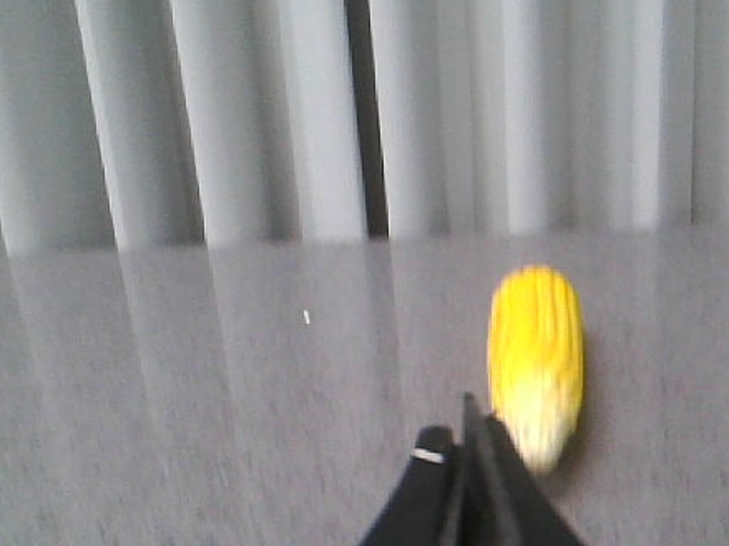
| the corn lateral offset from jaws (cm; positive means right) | 3.8 |
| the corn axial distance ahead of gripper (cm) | 28.6 |
